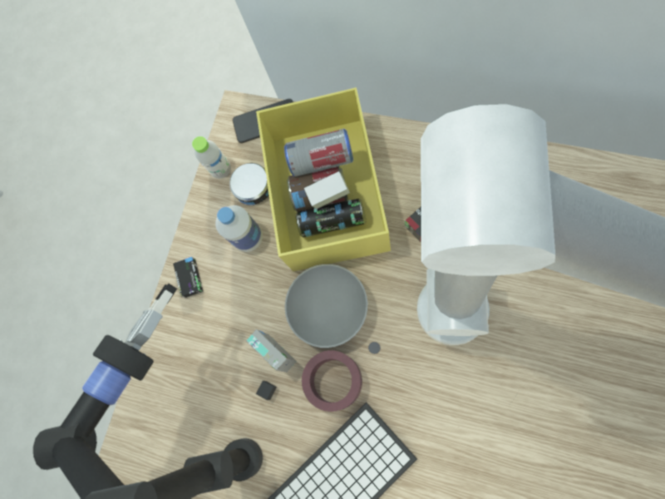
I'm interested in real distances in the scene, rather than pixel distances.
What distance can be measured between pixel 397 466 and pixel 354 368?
18.3 cm

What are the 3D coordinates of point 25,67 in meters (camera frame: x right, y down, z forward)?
(-1.395, -0.825, 2.314)

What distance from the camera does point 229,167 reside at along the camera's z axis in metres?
1.10

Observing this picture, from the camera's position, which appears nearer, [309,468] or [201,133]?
[309,468]

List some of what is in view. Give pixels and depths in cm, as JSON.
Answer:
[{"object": "bottle", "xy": [238, 228], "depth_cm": 95.0}, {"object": "block", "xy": [266, 390], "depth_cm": 94.0}, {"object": "bowl", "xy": [326, 305], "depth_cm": 99.2}, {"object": "box", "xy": [271, 351], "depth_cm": 90.1}]

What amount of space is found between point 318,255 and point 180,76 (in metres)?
1.57

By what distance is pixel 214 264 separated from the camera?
105.2 centimetres

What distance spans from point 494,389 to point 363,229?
1.266 feet

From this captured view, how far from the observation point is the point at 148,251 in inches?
77.95

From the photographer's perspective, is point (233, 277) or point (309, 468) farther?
point (233, 277)

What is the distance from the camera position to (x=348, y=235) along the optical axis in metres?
1.02

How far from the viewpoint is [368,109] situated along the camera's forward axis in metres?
1.45

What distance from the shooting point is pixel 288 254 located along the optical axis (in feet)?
2.98

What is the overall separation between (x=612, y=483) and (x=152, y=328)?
78.3cm

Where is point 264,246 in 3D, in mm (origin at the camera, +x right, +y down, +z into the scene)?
(-139, -6, 1047)

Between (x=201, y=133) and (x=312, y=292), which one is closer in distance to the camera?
(x=312, y=292)

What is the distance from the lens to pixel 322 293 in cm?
99.9

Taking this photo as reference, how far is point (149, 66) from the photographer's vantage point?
2219 millimetres
